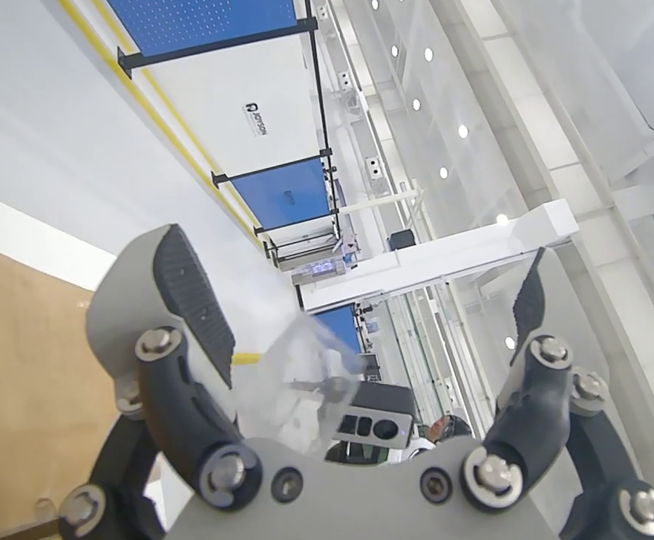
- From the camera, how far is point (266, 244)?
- 480 centimeters
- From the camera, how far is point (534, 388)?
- 8 centimeters
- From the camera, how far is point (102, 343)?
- 8 centimeters
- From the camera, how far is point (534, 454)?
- 7 centimeters
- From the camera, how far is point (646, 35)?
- 343 centimeters
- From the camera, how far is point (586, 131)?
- 463 centimeters
